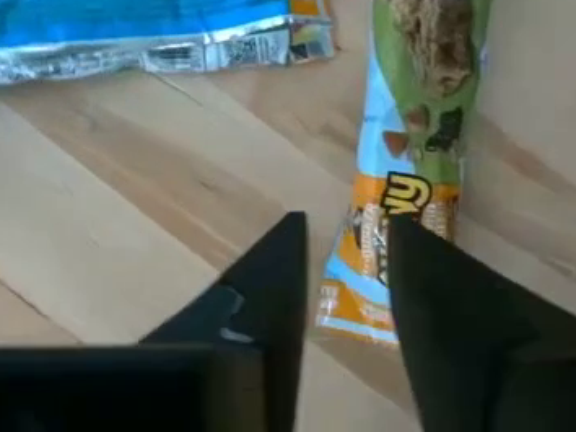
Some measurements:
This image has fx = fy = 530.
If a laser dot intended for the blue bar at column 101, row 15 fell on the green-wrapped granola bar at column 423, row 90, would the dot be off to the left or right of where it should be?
right
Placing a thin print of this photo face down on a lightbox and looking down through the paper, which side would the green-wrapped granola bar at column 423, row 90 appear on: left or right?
left
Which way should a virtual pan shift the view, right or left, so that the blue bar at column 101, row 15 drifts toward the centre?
left
